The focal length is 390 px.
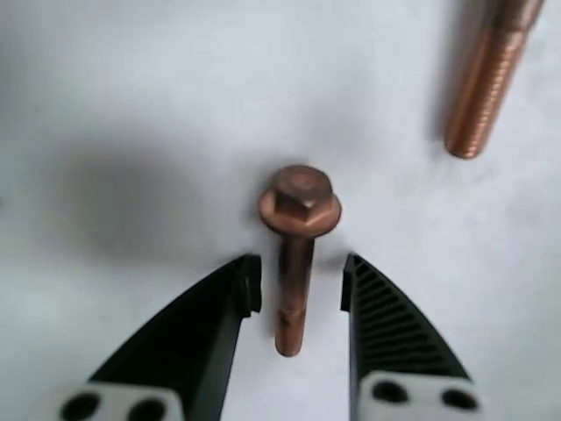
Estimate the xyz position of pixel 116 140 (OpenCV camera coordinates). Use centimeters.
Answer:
(-4.6, -1.9, 11.1)

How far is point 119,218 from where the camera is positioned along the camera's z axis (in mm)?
125

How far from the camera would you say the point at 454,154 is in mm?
113

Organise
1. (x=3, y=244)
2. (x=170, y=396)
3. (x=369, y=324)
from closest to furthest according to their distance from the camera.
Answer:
(x=170, y=396) → (x=369, y=324) → (x=3, y=244)

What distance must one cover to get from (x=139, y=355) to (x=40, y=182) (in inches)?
2.50

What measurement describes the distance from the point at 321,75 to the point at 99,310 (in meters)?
0.115

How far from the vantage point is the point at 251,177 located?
4.67 inches

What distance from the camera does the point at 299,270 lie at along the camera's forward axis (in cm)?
12.9

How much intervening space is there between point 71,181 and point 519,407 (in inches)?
8.79

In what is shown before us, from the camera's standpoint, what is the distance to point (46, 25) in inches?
3.69

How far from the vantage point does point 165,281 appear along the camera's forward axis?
0.462ft

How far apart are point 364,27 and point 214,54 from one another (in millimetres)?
37

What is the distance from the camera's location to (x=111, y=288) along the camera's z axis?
14.2 cm

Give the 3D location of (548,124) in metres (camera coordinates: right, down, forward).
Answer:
(0.076, -0.024, 0.112)

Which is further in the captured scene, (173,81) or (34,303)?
(34,303)

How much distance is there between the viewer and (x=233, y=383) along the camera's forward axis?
0.579ft

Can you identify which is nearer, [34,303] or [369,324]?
[369,324]

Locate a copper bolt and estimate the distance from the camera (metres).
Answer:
(297, 246), 0.123 metres
